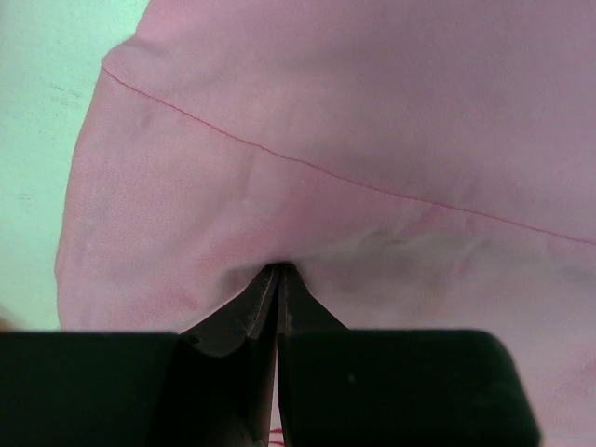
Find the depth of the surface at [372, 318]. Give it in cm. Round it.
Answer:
16 cm
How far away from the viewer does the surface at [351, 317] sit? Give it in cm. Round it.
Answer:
16 cm
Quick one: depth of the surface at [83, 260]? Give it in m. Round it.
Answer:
0.15 m
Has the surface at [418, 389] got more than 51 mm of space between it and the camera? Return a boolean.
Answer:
false
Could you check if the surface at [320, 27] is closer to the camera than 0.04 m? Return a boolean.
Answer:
false
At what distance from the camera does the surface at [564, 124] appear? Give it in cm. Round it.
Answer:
11 cm
